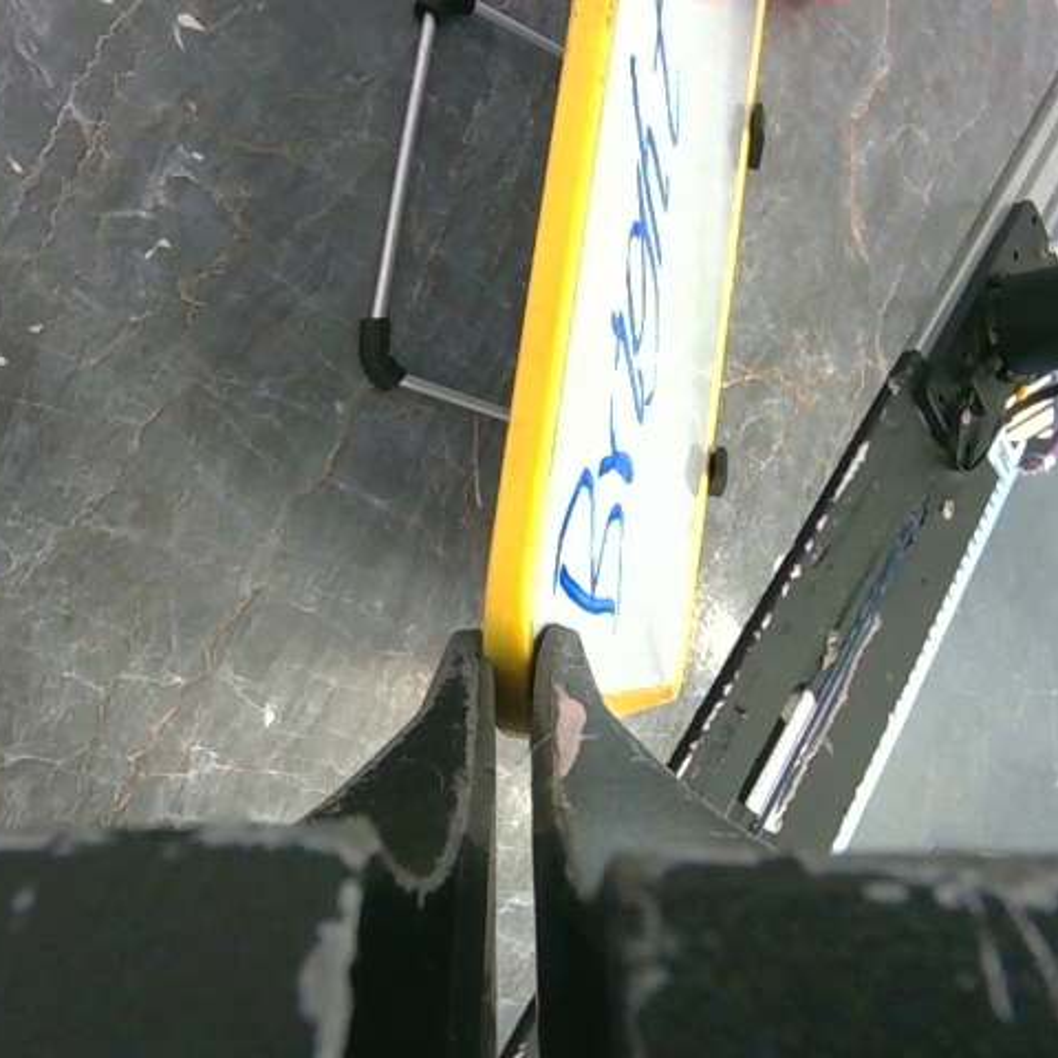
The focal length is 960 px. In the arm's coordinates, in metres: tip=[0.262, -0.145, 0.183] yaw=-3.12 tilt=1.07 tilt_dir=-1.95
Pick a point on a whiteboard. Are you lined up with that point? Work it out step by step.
Whiteboard: at (583, 373)
Where the gripper would land if it went straight down: (192, 625)
Offset right in the picture ≈ 0.003 m
Offset up in the picture ≈ 0.042 m
Picture right, in the arm's axes = (cos(yaw), sin(yaw)) = (cos(-3.12), sin(-3.12)) = (-1.000, -0.022)
Picture up, in the arm's axes = (-sin(yaw), cos(yaw)) = (0.022, -1.000)
Move = offset right × picture right + offset up × picture up = 0.003 × (-1.000, -0.022) + 0.042 × (0.022, -1.000) = (-0.002, -0.042) m
Goal = tip + move = (0.262, -0.145) + (-0.002, -0.042) = (0.260, -0.187) m
Distance to move = √((-0.002)² + (-0.042)²) = 0.042 m
Lined up (within 0.02 m)? 0.042 ≥ 0.02, so no
